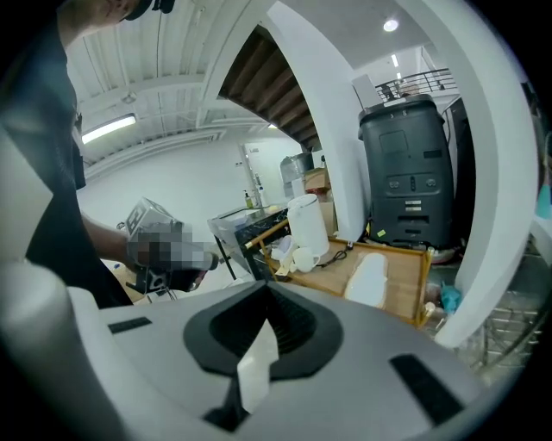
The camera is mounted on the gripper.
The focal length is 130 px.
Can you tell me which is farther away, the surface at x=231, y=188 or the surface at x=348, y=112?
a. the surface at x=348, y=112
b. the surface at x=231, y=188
b

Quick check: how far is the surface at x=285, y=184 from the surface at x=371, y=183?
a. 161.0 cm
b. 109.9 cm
a

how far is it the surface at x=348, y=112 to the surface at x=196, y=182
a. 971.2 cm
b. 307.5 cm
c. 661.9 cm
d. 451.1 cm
b

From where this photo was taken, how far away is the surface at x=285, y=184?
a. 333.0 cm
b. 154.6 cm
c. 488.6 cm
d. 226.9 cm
d

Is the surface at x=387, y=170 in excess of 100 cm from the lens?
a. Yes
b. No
b

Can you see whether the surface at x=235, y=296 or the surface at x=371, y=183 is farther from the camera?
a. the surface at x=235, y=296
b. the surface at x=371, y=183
b

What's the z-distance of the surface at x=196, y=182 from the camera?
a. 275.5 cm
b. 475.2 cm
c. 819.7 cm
a

